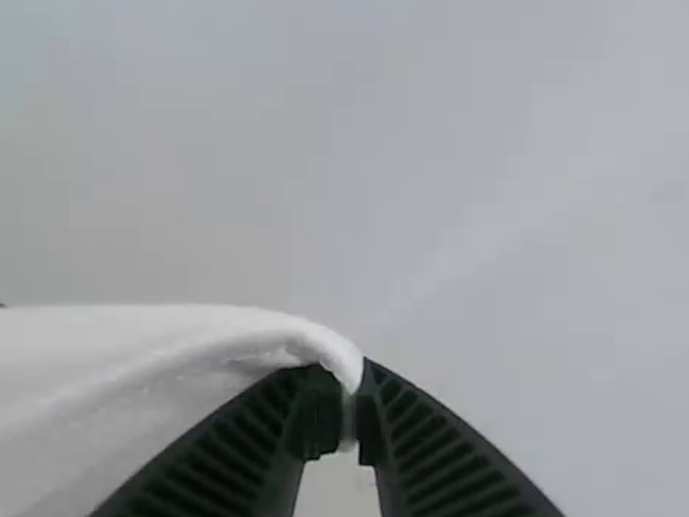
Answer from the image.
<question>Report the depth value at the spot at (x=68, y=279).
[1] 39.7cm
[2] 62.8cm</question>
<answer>2</answer>
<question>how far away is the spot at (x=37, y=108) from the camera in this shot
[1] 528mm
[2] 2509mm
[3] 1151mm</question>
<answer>1</answer>
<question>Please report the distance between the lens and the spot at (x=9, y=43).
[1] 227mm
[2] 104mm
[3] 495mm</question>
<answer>3</answer>
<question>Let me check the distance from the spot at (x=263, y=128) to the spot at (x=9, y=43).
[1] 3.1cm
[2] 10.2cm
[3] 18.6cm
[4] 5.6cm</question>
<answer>3</answer>
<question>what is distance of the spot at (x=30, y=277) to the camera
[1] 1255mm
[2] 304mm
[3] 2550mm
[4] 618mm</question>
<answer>4</answer>
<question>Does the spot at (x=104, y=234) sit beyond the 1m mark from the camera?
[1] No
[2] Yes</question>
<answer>1</answer>
